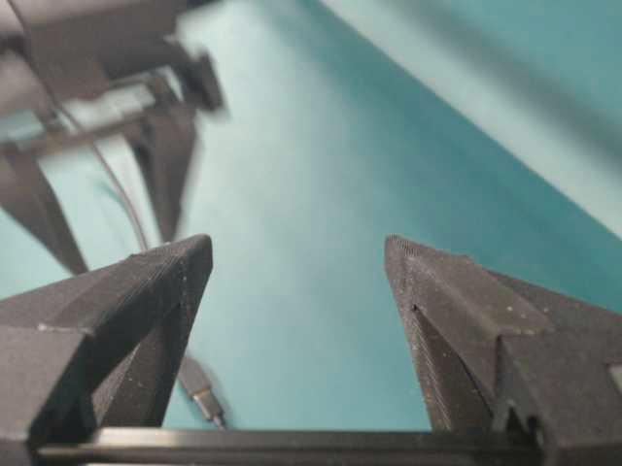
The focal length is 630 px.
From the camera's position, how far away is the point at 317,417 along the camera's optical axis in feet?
1.37

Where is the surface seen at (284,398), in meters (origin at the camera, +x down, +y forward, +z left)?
(0.106, 0.426, 0.015)

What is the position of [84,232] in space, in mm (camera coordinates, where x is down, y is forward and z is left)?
(-8, 519, 183)

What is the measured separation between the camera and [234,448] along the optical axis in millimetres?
68

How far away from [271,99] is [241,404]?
245mm

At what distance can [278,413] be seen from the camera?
420mm

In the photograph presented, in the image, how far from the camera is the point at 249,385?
43.3 centimetres

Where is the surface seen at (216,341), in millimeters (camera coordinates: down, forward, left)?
(72, 453, 65)

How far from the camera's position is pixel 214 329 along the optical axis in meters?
0.46

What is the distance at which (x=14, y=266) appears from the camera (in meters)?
0.51

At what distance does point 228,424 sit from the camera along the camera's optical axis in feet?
1.37

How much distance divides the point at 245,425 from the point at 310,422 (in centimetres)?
4.3

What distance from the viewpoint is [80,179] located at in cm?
54.0

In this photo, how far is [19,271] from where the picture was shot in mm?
502

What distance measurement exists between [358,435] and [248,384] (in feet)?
1.23
